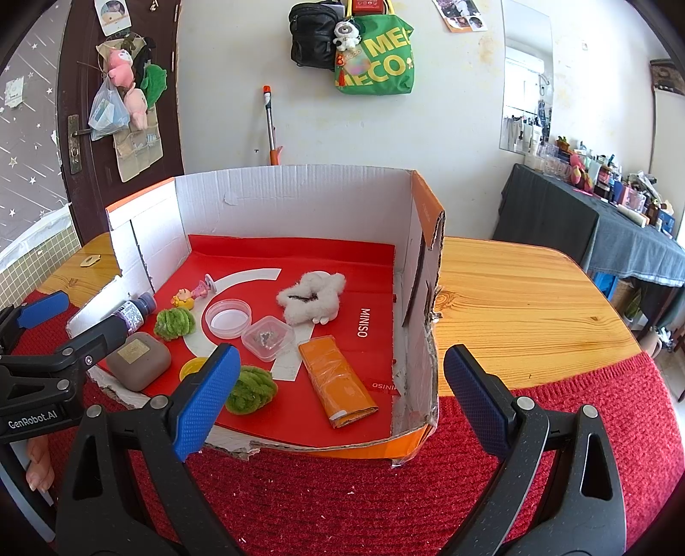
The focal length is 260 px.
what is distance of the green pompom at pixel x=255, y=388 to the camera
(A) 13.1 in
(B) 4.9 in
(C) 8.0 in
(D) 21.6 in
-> B
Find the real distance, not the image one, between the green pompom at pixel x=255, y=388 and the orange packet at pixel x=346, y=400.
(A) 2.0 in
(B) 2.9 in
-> A
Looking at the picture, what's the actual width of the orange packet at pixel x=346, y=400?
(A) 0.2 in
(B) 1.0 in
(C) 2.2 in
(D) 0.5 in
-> B
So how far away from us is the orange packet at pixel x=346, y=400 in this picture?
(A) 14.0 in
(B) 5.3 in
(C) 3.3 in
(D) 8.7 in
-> B
